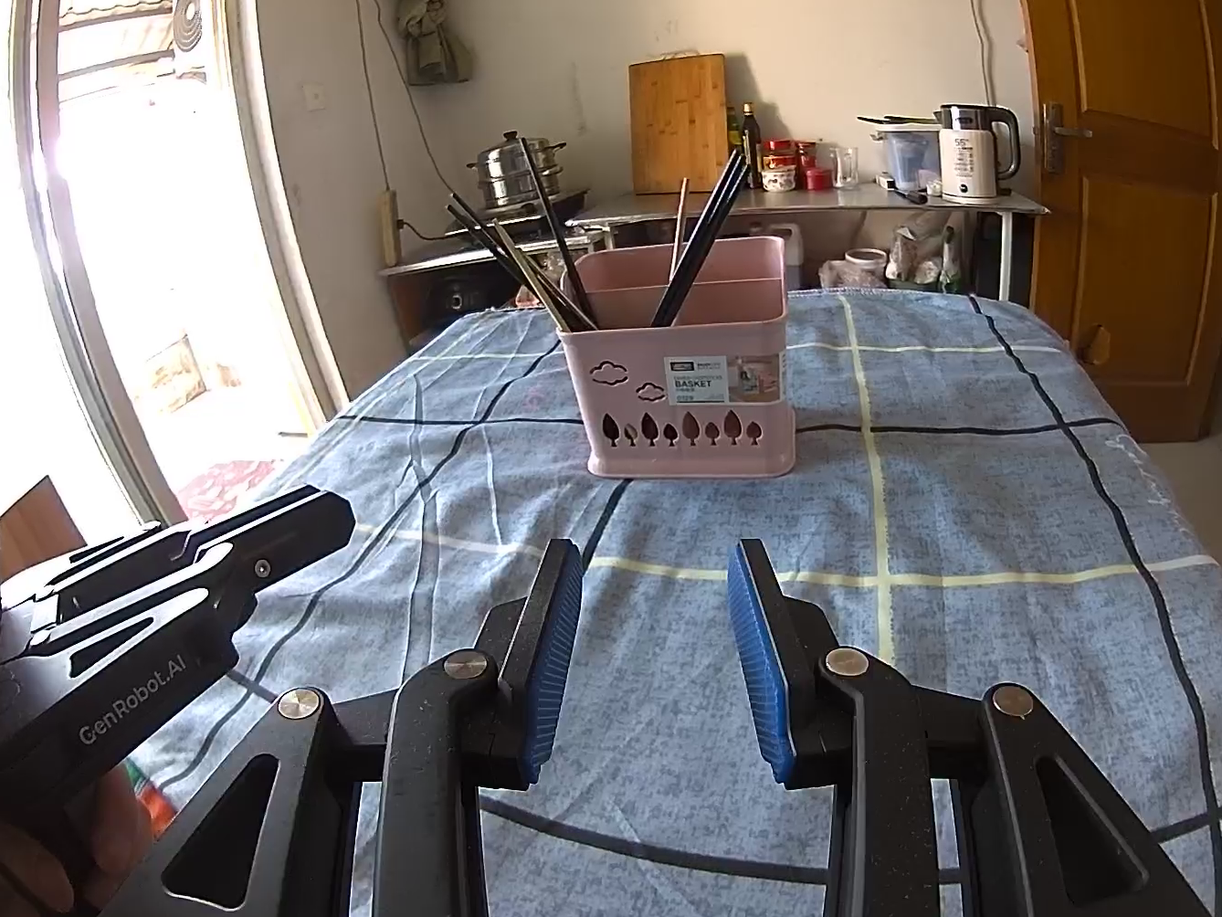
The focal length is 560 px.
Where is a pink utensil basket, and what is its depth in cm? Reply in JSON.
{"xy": [727, 418], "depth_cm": 36.4}
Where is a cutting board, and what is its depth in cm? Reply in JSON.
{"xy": [677, 97], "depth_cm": 151.1}
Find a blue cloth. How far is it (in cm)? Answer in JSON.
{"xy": [971, 538], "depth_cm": 27.6}
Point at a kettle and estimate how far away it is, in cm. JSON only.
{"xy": [965, 126], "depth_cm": 101.1}
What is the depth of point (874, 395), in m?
0.430
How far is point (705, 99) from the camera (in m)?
1.483
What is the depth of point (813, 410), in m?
0.431
